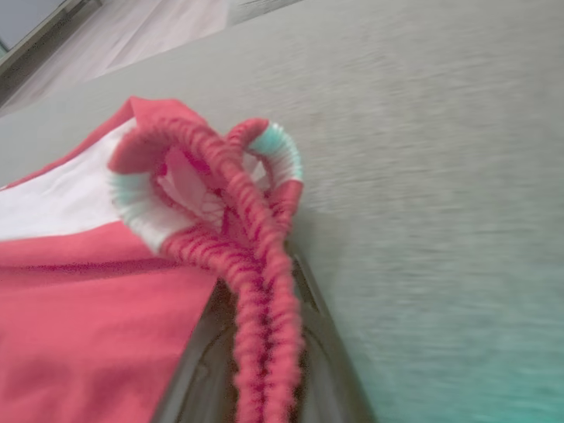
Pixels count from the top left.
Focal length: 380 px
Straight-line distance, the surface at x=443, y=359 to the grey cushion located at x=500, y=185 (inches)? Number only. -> 1.9
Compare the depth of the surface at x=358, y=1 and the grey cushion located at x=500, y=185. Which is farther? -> surface at x=358, y=1
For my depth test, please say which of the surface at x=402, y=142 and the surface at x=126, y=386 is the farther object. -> surface at x=402, y=142
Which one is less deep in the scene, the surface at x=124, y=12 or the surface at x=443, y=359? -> surface at x=443, y=359
